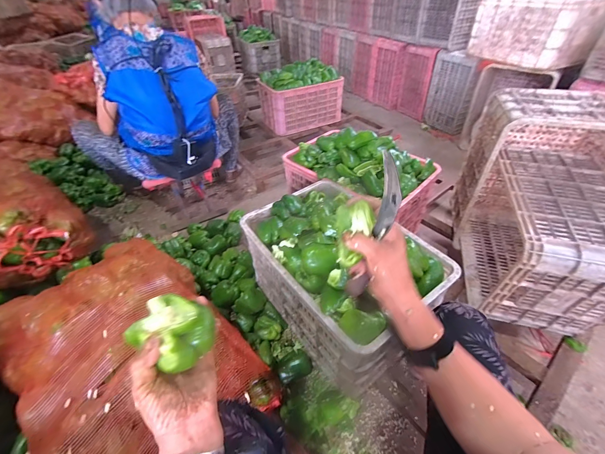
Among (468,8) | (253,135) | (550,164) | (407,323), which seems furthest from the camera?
(253,135)

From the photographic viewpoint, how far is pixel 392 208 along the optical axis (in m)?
0.362

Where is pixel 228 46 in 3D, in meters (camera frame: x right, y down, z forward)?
(-0.632, -1.537, 2.346)

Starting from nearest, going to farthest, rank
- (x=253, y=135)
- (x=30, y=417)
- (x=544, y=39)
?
(x=30, y=417), (x=544, y=39), (x=253, y=135)

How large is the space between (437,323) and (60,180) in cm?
187.3

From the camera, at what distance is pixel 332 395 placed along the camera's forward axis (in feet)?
2.488

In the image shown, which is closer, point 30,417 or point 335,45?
point 30,417

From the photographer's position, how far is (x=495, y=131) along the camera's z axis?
0.820 meters

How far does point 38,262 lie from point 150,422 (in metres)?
0.969

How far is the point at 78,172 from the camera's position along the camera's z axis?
1527mm

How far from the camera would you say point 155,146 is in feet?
3.418

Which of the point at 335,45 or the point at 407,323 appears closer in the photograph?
the point at 407,323

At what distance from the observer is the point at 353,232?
368 mm

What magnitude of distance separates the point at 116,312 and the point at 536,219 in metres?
1.024

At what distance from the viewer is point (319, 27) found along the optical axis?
227.3 centimetres

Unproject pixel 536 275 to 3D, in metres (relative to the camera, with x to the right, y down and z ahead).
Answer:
(0.553, 0.114, 0.650)

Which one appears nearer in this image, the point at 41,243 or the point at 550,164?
the point at 550,164

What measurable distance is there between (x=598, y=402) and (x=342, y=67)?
2.333 m

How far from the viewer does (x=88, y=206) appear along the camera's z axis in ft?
4.832

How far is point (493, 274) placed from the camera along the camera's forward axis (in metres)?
0.890

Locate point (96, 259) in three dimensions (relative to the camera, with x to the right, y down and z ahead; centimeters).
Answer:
(-81.9, 12.9, 109.8)

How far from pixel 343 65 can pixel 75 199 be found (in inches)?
80.22

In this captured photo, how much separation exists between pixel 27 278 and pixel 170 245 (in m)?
0.456
